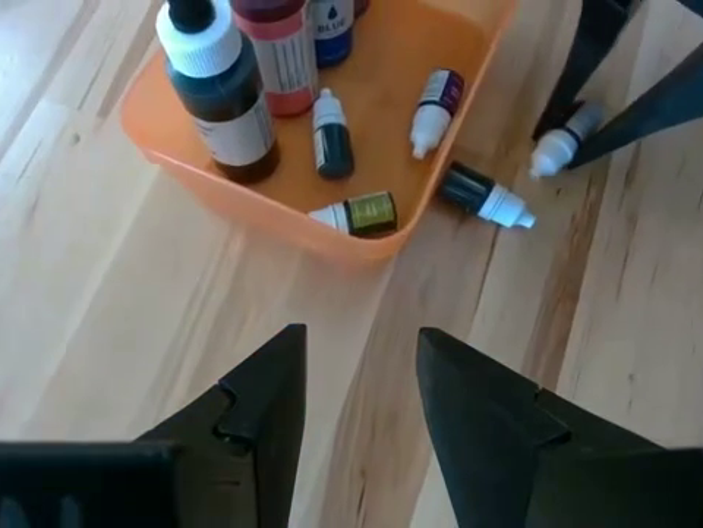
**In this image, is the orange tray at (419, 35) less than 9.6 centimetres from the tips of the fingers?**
Nope.

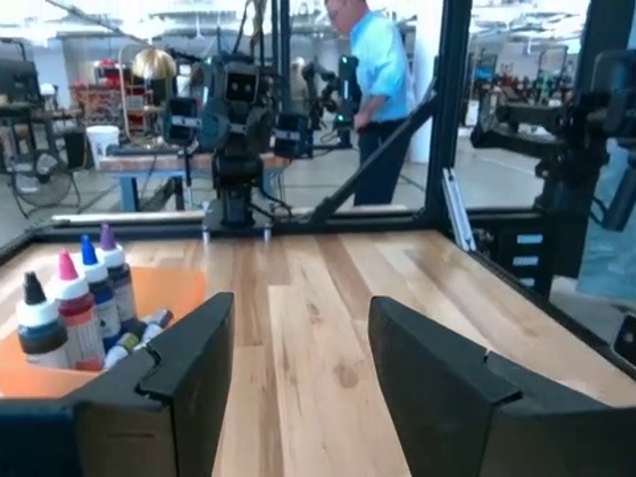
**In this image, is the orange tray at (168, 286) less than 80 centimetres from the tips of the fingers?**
Yep.

